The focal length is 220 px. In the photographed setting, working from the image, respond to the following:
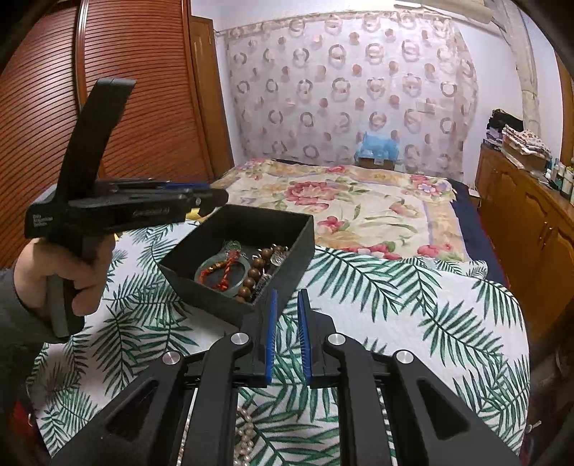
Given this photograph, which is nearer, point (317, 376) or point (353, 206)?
point (317, 376)

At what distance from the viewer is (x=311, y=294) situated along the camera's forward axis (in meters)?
0.225

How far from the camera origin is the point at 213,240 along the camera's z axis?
0.278m

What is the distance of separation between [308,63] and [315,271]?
199.0 centimetres

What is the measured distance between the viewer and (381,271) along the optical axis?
23.3 centimetres

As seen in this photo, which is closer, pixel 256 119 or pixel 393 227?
pixel 393 227

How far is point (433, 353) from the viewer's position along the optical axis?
0.480 feet

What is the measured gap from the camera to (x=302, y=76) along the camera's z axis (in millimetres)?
1546

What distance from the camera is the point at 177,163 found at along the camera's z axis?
1.085 meters

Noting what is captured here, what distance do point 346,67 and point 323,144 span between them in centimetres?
77.6

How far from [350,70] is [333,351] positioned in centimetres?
202.7

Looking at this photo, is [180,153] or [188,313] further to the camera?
[180,153]

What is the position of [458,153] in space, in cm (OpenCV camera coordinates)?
(146.7, -75.1, 134.3)

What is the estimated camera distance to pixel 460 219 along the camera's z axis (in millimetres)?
758

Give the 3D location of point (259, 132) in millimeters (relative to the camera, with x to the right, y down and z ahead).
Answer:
(-271, -1106, 2044)

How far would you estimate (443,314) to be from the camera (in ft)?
0.569

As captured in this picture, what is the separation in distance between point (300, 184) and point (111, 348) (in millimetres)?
1110

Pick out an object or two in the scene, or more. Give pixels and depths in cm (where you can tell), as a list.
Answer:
- pearl strand (246, 436)
- brown bead bracelet (255, 274)
- black open box (287, 247)
- palm-leaf cloth (395, 305): 19.7 cm
